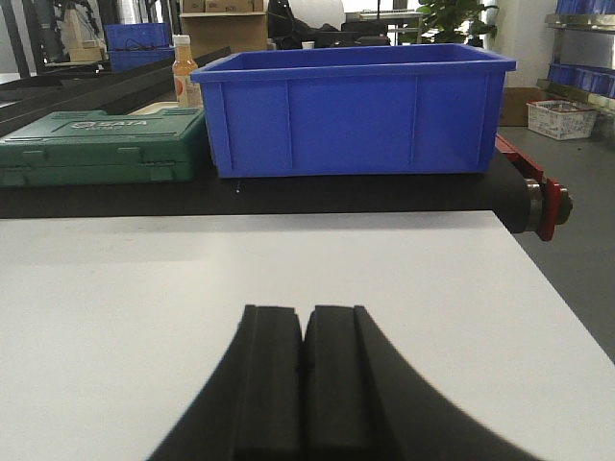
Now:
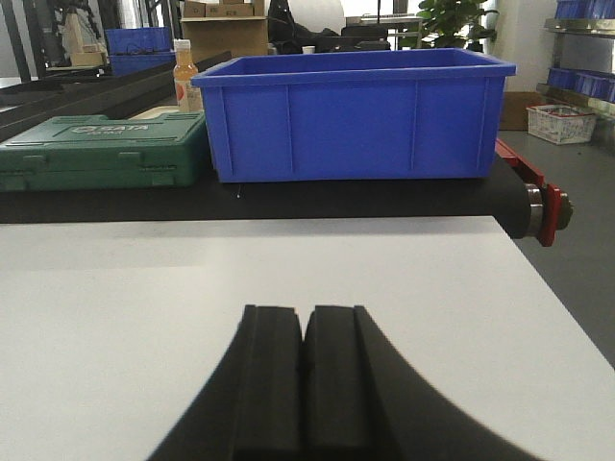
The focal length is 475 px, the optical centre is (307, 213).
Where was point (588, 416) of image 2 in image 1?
[587, 410]
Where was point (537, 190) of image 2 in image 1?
[537, 185]
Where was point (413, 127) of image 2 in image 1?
[413, 122]
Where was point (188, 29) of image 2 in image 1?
[187, 24]
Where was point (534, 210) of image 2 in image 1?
[534, 205]
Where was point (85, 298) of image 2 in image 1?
[84, 293]
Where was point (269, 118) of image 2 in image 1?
[269, 113]
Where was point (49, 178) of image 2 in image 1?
[48, 173]
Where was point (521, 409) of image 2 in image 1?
[520, 403]
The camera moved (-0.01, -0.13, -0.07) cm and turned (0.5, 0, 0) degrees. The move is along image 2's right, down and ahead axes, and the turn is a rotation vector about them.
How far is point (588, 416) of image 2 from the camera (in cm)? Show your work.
Match in image 1: (587, 410)
Lens distortion: small
Without the rotation = (587, 410) rotated by (-0.5, 0, 0) degrees = (588, 415)
Parallax in y = 415 − 416 = -1 px, too small to triangulate
Depth ≈ 37.0 cm
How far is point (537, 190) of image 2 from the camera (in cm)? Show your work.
Match in image 1: (537, 185)
Lens distortion: small
Without the rotation = (537, 185) rotated by (-0.5, 0, 0) degrees = (537, 189)
Parallax in y = 189 − 190 = -1 px, too small to triangulate
Depth ≈ 73.9 cm
